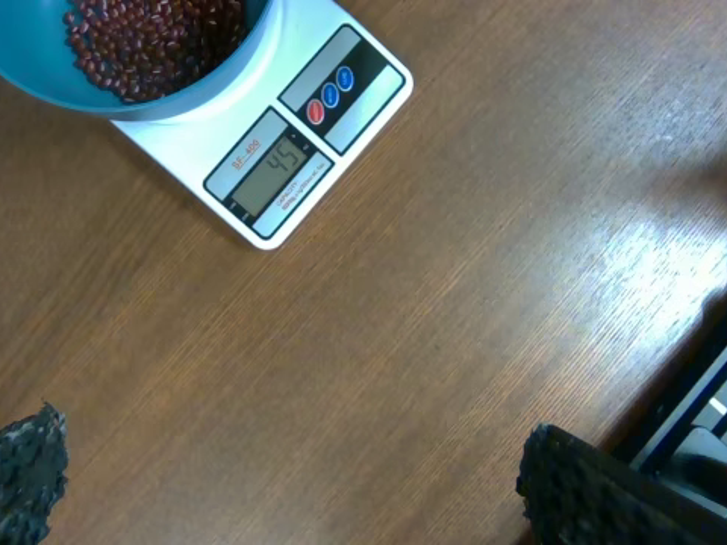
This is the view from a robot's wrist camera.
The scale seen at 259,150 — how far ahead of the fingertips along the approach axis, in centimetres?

24.6 cm

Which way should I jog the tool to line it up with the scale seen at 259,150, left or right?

Left

